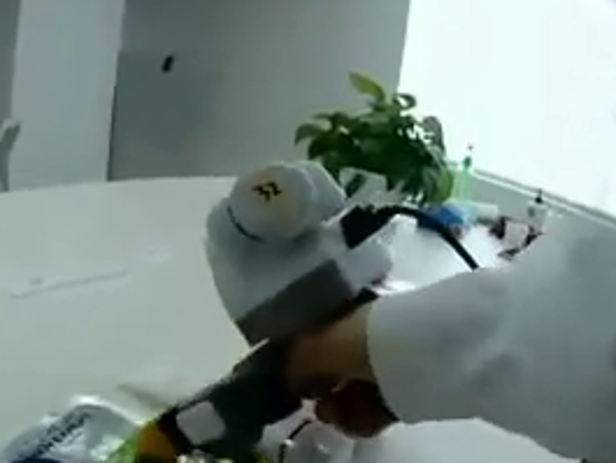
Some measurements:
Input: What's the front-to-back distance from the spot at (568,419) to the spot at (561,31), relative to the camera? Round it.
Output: 2.1 metres
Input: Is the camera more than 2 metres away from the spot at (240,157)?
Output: yes
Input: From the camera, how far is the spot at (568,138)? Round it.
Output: 2.3 metres
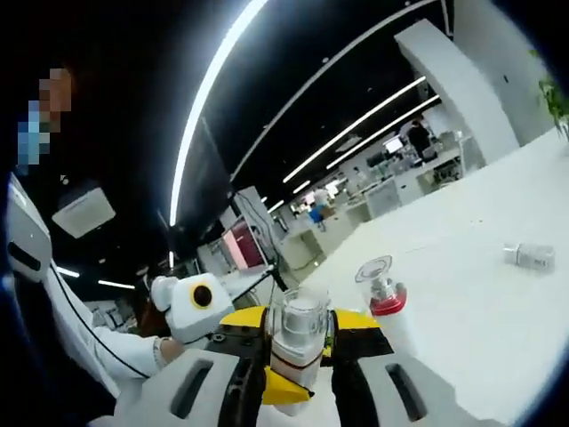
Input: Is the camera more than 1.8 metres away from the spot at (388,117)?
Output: yes
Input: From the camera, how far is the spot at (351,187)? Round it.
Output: 4.8 metres
